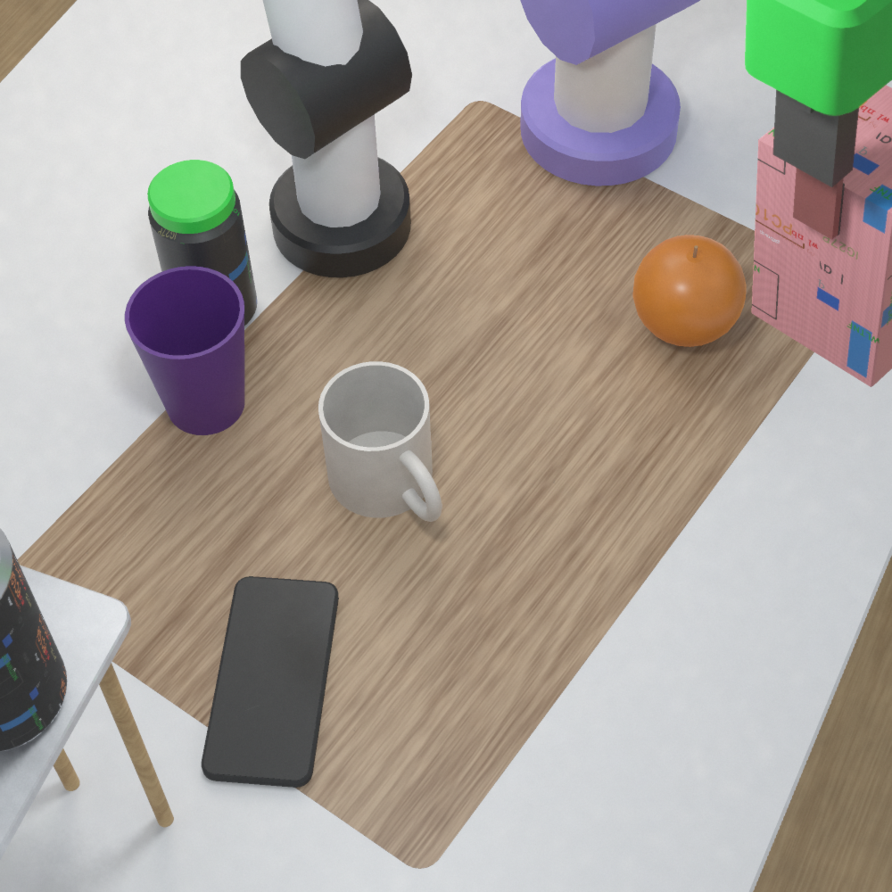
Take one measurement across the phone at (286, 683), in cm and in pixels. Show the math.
Real span ~ 6.9 cm
Edge pixels: (218, 673), (324, 689)
Span in the image = sqrt((324 - 218)**2 + (689 - 673)**2) = 107 px
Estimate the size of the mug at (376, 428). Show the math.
Real span ~ 10.5 cm
Edge pixels: (368, 362), (387, 516)
Span in the image = sqrt((387 - 368)**2 + (516 - 362)**2) = 155 px
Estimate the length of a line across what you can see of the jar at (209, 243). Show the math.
Real span ~ 6.1 cm
Edge pixels: (157, 253), (245, 237)
Span in the image = sqrt((245 - 157)**2 + (253 - 237)**2) = 89 px
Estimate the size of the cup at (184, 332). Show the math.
Real span ~ 11.8 cm
Edge pixels: (184, 267), (186, 432)
Span in the image = sqrt((186 - 184)**2 + (432 - 267)**2) = 165 px
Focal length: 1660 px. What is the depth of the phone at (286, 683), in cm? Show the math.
Distance from the camera = focal length * real span / span in the image = 1660 * 6.9 / 107 = 107.0 cm
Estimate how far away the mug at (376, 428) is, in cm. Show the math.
Distance from the camera = focal length * real span / span in the image = 1660 * 10.5 / 155 = 112.5 cm
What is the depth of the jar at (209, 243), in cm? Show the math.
Distance from the camera = focal length * real span / span in the image = 1660 * 6.1 / 89 = 113.8 cm
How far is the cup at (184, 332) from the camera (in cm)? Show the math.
Distance from the camera = focal length * real span / span in the image = 1660 * 11.8 / 165 = 118.7 cm
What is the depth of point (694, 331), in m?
1.157
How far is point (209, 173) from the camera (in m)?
1.131
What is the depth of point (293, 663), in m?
1.052
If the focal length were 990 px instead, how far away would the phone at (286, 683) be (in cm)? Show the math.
Distance from the camera = focal length * real span / span in the image = 990 * 6.9 / 107 = 63.8 cm
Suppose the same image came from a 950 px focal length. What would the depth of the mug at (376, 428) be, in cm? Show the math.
Distance from the camera = focal length * real span / span in the image = 950 * 10.5 / 155 = 64.4 cm
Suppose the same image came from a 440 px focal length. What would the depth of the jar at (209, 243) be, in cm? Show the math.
Distance from the camera = focal length * real span / span in the image = 440 * 6.1 / 89 = 30.2 cm
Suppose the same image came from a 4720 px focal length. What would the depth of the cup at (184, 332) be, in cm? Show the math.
Distance from the camera = focal length * real span / span in the image = 4720 * 11.8 / 165 = 337.6 cm
